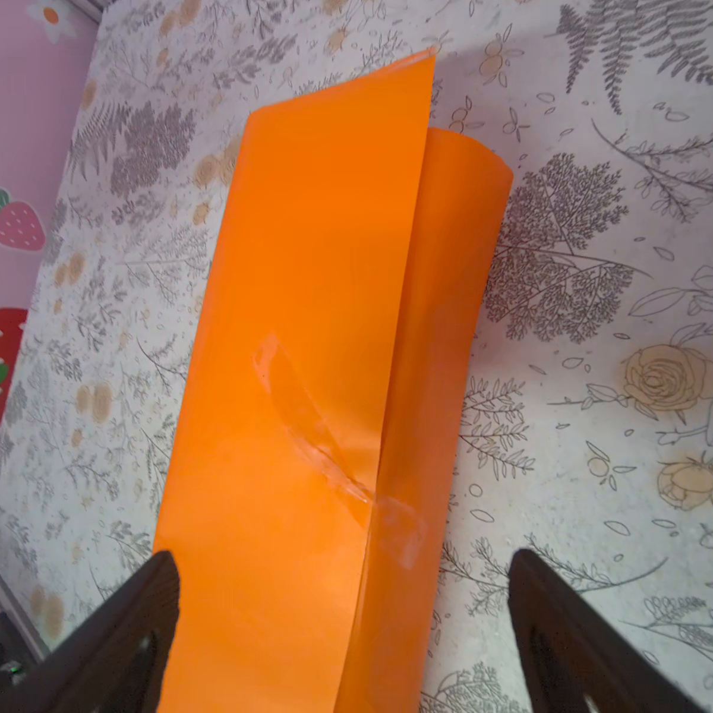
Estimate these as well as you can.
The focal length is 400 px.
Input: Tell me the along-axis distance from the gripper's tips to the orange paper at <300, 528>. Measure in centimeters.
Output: 5.2 cm
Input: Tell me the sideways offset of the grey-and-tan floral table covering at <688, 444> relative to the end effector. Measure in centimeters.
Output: 14.1 cm right
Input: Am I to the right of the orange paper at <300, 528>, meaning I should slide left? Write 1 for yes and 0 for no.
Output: 1
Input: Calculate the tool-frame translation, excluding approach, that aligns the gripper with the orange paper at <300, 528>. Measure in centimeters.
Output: 1.6 cm left; 4.6 cm down
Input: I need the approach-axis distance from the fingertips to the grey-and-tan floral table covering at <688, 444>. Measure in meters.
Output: 0.064 m
